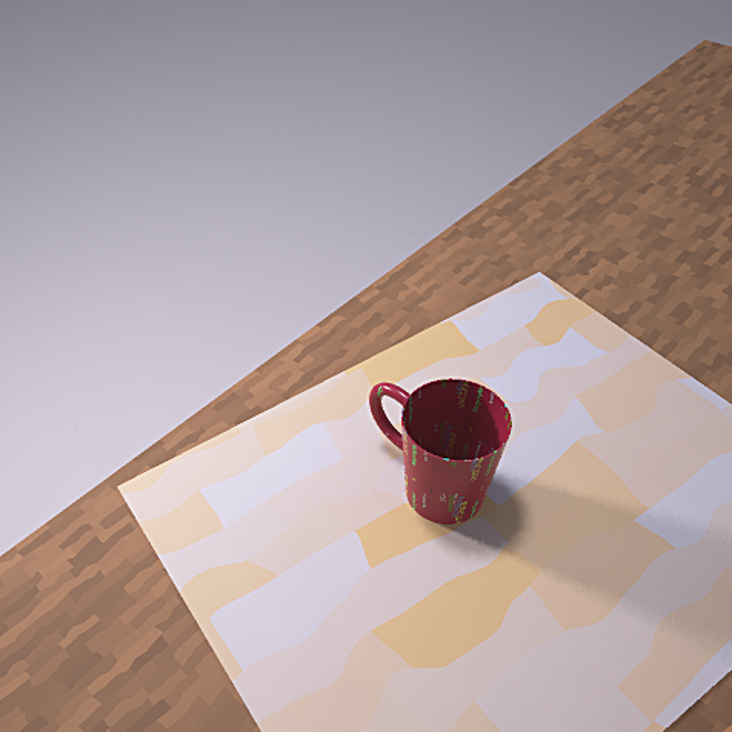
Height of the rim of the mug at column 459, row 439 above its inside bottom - 0.082m
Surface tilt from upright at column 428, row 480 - 5 degrees
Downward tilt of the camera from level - 45 degrees
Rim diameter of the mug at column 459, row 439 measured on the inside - 0.072m
